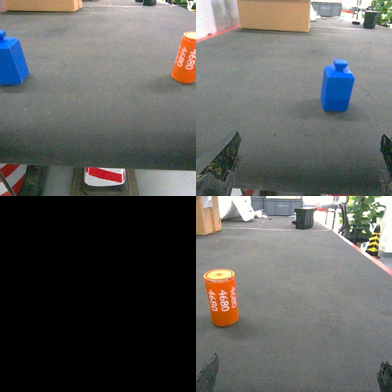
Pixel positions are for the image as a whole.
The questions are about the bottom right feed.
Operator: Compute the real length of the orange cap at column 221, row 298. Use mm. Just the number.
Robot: 95
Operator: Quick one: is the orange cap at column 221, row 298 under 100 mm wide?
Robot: Yes.
